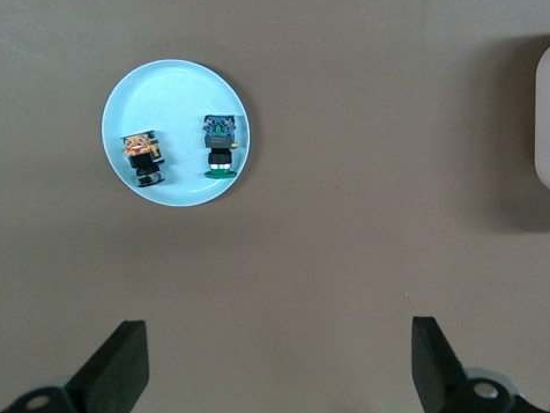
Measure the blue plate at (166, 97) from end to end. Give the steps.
Physical size ≈ 18.5 cm
Endpoints: (122, 79), (229, 186)
Size in the image = sqrt((229 - 122)^2 + (186 - 79)^2) = 151 px
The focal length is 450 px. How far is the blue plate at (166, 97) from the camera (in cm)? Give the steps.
Depth = focal length * physical size / size in the image = 450 * 18.5 / 151 = 55.1 cm
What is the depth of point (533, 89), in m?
0.556
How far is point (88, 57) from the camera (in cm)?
55.4
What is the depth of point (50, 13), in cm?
54.4
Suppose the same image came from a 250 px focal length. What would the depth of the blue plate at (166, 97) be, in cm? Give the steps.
Depth = focal length * physical size / size in the image = 250 * 18.5 / 151 = 30.6 cm
